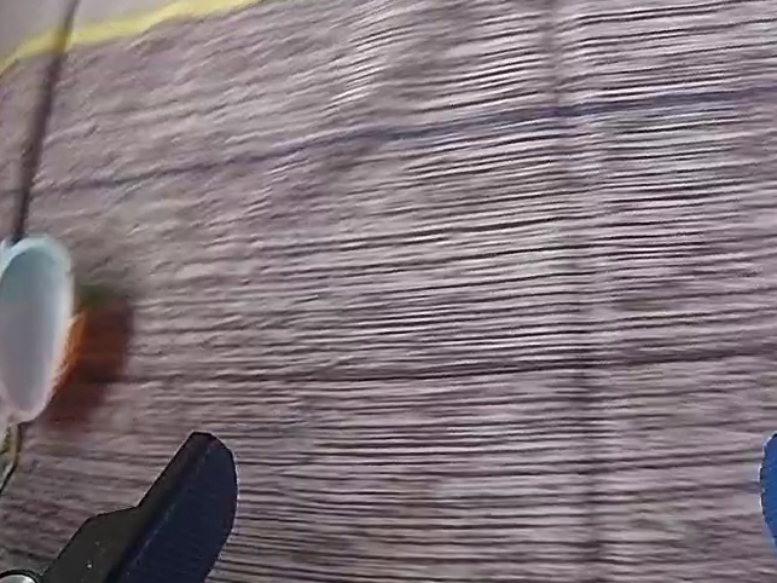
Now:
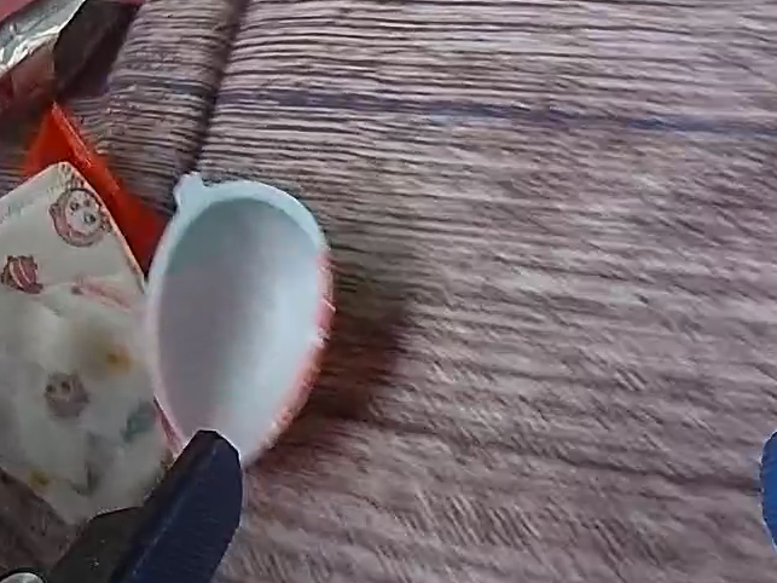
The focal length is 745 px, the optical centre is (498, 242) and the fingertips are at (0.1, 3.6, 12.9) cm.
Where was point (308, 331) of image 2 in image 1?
[64, 326]
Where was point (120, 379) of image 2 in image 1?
out of view
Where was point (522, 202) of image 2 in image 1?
[188, 224]
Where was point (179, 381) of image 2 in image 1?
[8, 375]
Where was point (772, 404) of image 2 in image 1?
[336, 317]
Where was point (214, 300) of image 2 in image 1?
[24, 320]
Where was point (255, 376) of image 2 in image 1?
[44, 362]
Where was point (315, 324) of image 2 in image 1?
[67, 320]
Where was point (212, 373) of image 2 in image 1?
[26, 366]
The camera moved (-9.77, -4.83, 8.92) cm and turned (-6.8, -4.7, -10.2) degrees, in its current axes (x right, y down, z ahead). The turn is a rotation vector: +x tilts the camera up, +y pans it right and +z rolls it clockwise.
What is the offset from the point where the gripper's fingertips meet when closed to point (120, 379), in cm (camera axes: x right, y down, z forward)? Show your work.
Match in image 1: out of view, so can't triangulate
Depth ≈ 18.1 cm
Right of the camera ≈ -10.3 cm
Down from the camera ≈ 3.7 cm
From the fingertips = (right, down, depth) − fingertips = (-10.3, 3.7, 18.1) − (0.1, 3.6, 12.9) = (-10.4, 0.1, 5.2) cm
Would closing now pinch that exact spot? no
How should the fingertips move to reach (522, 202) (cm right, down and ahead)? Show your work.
Match in image 1: (188, 224)
Lens distortion: too large to triangulate
Depth ≈ 18.7 cm
Right of the camera = (x − centre x) × depth / focal length = (522 − 498) × 18.7 / 745 = 0.6 cm
Down from the camera = (y − centre y) × depth / focal length = (202 − 242) × 18.7 / 745 = -1.0 cm
From the fingertips = (right, down, depth) − fingertips = (0.6, -1.0, 18.7) − (0.1, 3.6, 12.9) = (0.5, -4.6, 5.8) cm
Would closing now pinch that exact spot? no
